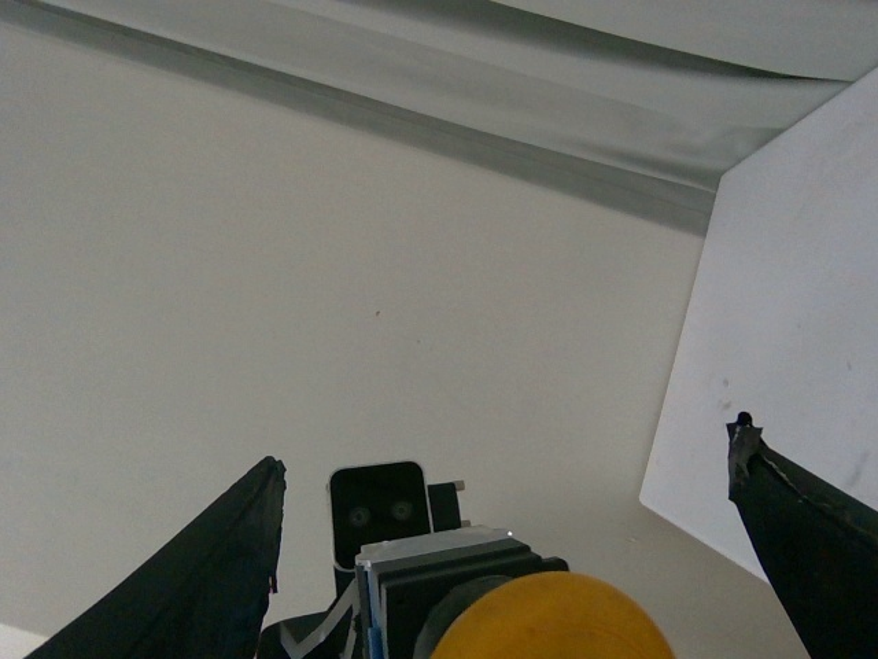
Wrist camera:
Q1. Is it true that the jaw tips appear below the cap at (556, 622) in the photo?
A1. no

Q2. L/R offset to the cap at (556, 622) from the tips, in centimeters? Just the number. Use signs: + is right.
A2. 0.7

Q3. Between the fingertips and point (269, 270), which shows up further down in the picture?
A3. the fingertips

